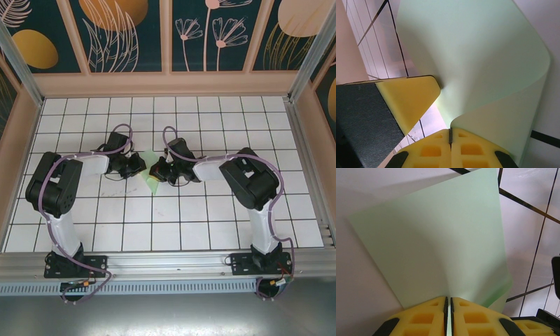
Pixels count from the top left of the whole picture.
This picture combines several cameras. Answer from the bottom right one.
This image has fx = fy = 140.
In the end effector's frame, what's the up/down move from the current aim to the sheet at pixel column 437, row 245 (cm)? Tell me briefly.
Nudge it 4.0 cm up.
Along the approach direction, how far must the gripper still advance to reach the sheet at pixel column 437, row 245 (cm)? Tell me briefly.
Roughly 0.6 cm.
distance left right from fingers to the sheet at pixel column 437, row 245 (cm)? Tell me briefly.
My estimate is 0.7 cm to the left.
